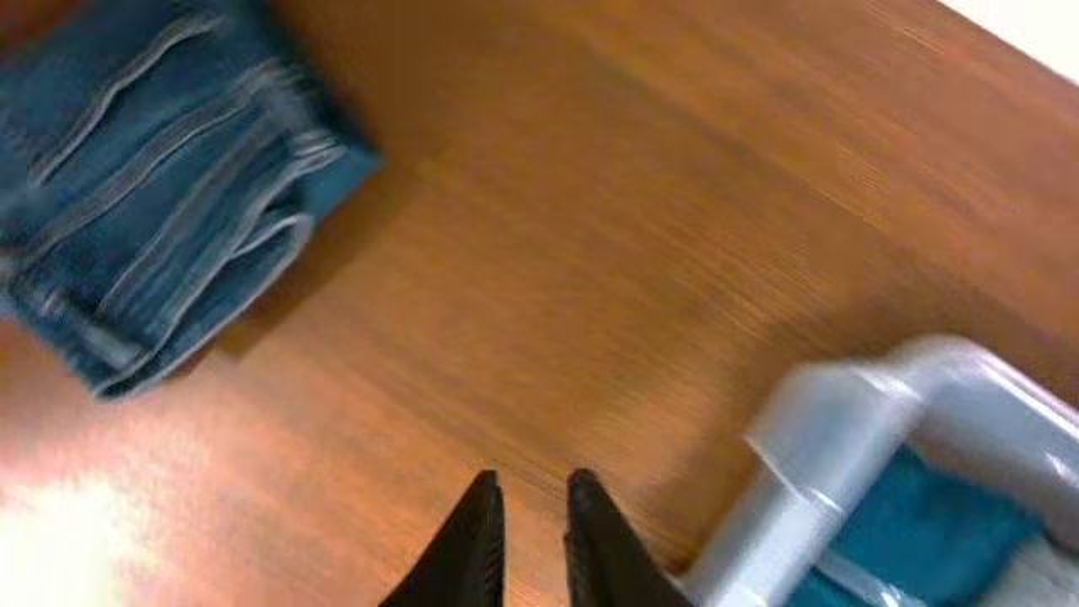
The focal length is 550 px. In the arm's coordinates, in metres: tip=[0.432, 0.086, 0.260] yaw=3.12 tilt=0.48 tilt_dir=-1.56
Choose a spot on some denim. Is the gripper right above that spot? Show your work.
Denim: at (186, 154)
Going straight down, the gripper lands at: (545, 366)
Gap right in the picture: about -0.205 m
Gap up in the picture: about 0.122 m
Picture right, in the arm's axes = (cos(yaw), sin(yaw)) = (cos(3.12), sin(3.12)) = (-1.000, 0.022)
Picture up, in the arm's axes = (-sin(yaw), cos(yaw)) = (-0.022, -1.000)
Move = gap right * picture right + gap up * picture up = -0.205 * (-1.000, 0.022) + 0.122 * (-0.022, -1.000) = (0.202, -0.127) m
Target = tip + move = (0.432, 0.086) + (0.202, -0.127) = (0.634, -0.041) m
Length of the move = sqrt(0.202^2 + (-0.127)^2) = 0.239 m
Lined up (within 0.02 m)? 0.239 >= 0.02, so no
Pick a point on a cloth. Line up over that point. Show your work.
Cloth: at (934, 531)
Going straight down, the gripper lands at: (545, 366)
Gap right in the picture: about 0.201 m
Gap up in the picture: about -0.076 m
Picture right, in the arm's axes = (cos(yaw), sin(yaw)) = (cos(3.12), sin(3.12)) = (-1.000, 0.022)
Picture up, in the arm's axes = (-sin(yaw), cos(yaw)) = (-0.022, -1.000)
Move = gap right * picture right + gap up * picture up = 0.201 * (-1.000, 0.022) + (-0.076) * (-0.022, -1.000) = (-0.199, 0.080) m
Target = tip + move = (0.432, 0.086) + (-0.199, 0.080) = (0.233, 0.166) m
Length of the move = sqrt((-0.199)^2 + 0.080^2) = 0.214 m
Lined up before moving (within 0.02 m)? 0.214 >= 0.02, so no
